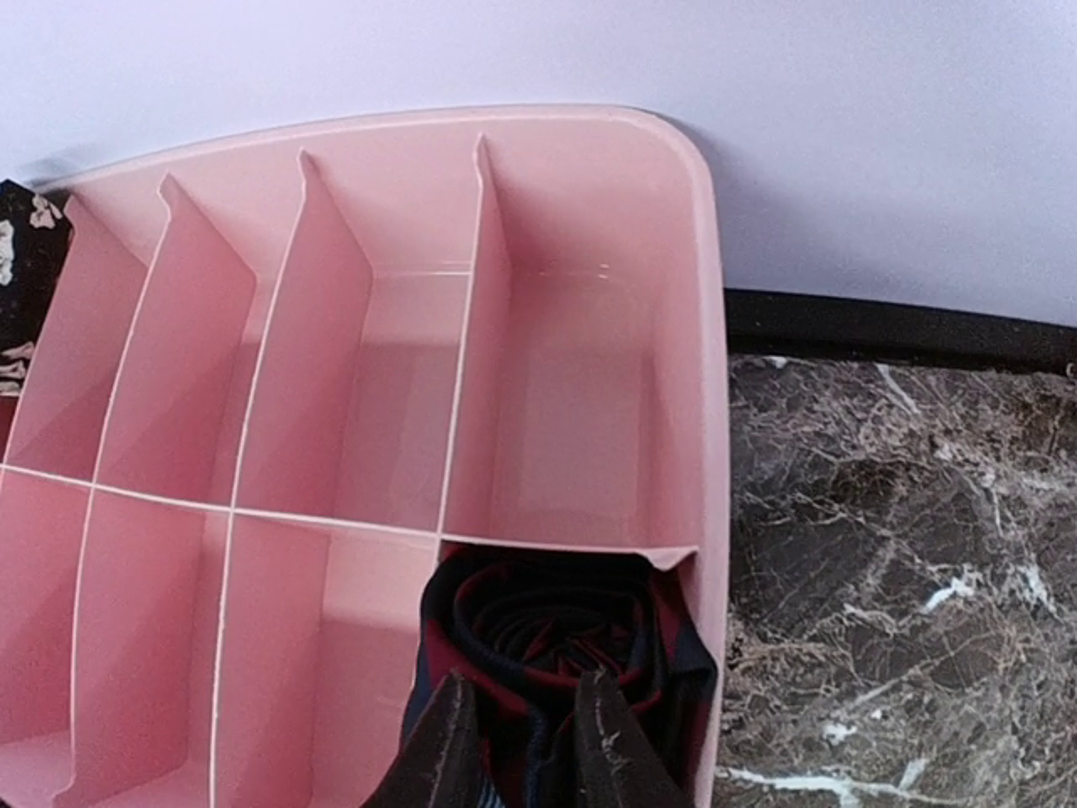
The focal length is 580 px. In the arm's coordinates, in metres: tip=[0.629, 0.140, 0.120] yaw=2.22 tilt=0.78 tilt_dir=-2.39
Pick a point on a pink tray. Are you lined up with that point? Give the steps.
Pink tray: at (342, 349)
Where the gripper would land, going straight down: (524, 697)
Error right in the picture ≈ -0.073 m
Error up in the picture ≈ 0.103 m
Picture right, in the arm's axes = (cos(yaw), sin(yaw)) = (cos(2.22), sin(2.22)) = (-0.605, 0.797)
Picture up, in the arm's axes = (-sin(yaw), cos(yaw)) = (-0.797, -0.605)
Move = error right × picture right + error up × picture up = -0.073 × (-0.605, 0.797) + 0.103 × (-0.797, -0.605) = (-0.038, -0.120) m
Goal = tip + move = (0.629, 0.140) + (-0.038, -0.120) = (0.591, 0.020) m
Length of the move = √((-0.038)² + (-0.120)²) = 0.126 m
Lined up (within 0.02 m)? 0.126 ≥ 0.02, so no
